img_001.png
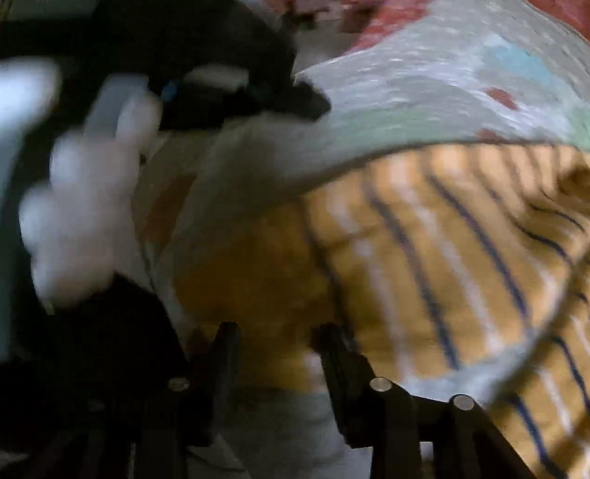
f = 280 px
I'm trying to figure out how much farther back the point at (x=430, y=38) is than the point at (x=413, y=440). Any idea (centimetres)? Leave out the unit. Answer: 26.2
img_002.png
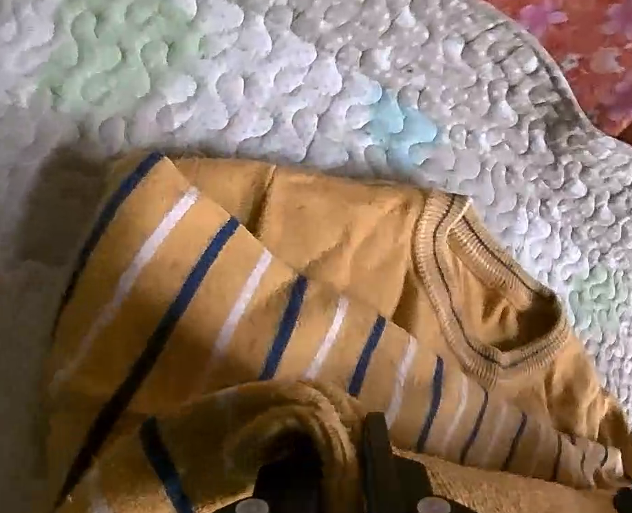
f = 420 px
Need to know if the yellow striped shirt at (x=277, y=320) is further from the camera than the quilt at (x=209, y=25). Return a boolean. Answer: false
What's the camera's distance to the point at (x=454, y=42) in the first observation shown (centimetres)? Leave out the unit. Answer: 29.9
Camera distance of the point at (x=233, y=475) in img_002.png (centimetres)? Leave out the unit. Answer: 10.1
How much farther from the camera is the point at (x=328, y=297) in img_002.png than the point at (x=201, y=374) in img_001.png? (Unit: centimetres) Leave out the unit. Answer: 9.7
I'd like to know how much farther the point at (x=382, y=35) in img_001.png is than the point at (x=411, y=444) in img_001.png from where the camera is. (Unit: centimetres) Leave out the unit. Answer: 30.4
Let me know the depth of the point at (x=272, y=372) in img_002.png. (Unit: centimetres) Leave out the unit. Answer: 15.3
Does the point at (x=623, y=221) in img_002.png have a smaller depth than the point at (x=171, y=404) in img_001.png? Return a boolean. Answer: false
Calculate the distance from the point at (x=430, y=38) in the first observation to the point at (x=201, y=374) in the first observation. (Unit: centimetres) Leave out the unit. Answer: 48.4
